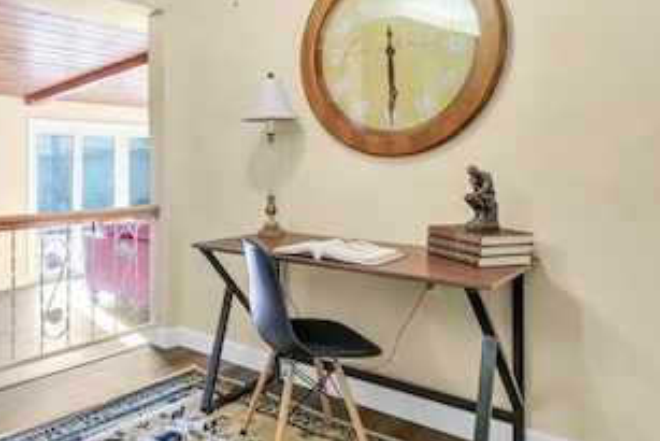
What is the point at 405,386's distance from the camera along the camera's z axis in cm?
276

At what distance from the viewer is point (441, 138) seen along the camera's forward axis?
8.45 feet

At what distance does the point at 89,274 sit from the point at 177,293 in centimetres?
210

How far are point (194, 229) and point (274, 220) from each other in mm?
728

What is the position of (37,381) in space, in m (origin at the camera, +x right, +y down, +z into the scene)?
(-1.56, 0.86, 2.86)

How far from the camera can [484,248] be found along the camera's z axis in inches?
87.8

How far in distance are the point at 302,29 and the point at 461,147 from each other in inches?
40.1

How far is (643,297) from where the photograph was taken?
234 cm

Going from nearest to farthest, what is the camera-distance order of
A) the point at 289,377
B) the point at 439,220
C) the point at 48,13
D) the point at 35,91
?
the point at 289,377
the point at 439,220
the point at 48,13
the point at 35,91

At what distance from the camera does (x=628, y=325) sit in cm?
237

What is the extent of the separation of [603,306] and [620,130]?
2.13 ft

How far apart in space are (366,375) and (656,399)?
108 cm

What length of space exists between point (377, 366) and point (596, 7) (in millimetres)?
1776

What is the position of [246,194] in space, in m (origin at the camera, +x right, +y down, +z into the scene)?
(-0.50, -0.15, 3.21)

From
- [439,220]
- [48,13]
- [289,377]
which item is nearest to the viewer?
[289,377]

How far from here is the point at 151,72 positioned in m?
3.39

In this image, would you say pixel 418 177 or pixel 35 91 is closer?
pixel 418 177

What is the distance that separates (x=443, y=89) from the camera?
2.56 metres

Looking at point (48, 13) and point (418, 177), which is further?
point (48, 13)

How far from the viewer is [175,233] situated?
351 centimetres

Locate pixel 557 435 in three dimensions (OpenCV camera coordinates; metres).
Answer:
(0.82, 0.80, 2.53)

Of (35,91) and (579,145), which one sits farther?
(35,91)

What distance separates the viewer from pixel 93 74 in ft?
17.4
